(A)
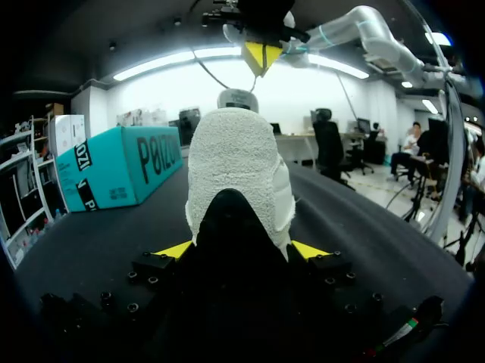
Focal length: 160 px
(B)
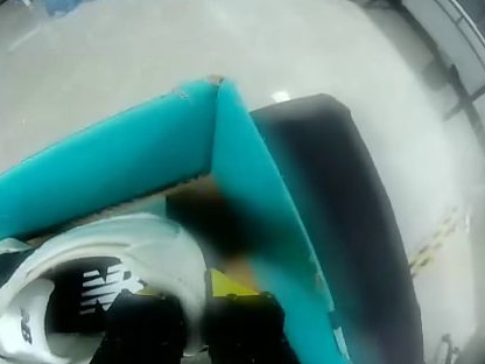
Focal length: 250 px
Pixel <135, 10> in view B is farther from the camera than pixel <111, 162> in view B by 1.07 metres.
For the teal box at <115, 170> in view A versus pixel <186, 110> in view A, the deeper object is pixel <186, 110> in view A.
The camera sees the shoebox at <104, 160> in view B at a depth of 0.12 metres.
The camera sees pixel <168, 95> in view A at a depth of 2.54 metres.
